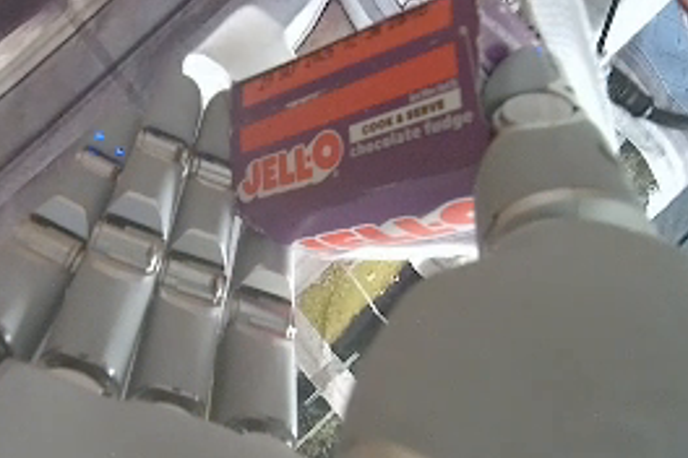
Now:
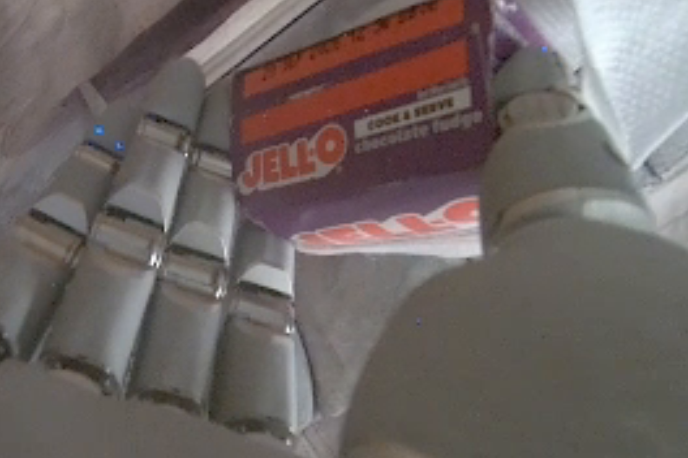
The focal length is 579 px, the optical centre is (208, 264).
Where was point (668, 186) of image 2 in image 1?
hidden
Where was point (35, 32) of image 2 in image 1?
out of view
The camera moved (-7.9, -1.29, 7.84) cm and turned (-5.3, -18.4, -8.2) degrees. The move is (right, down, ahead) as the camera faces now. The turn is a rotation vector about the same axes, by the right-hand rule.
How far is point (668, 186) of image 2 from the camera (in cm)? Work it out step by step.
Match in image 1: hidden, so can't triangulate
Depth by eye ≈ 54.1 cm
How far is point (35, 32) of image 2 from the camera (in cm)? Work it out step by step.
Match in image 1: out of view, so can't triangulate
Depth by eye ≈ 51.8 cm
